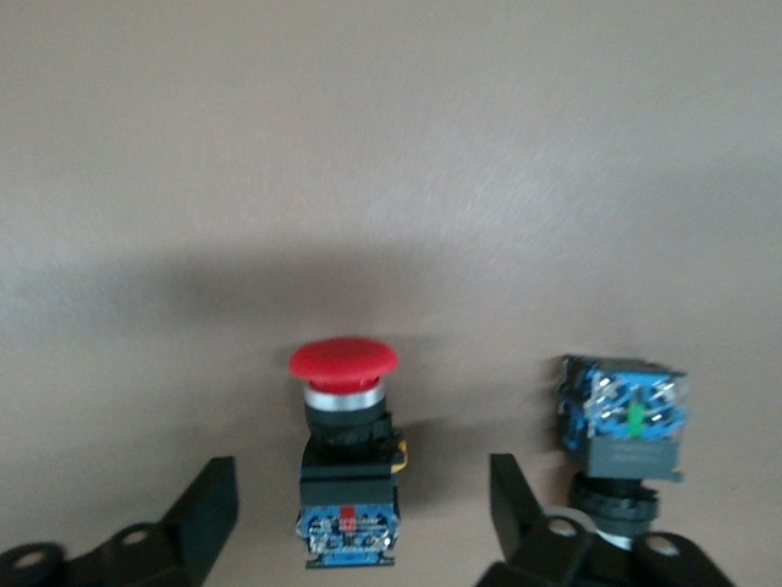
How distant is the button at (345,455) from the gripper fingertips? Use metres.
0.007
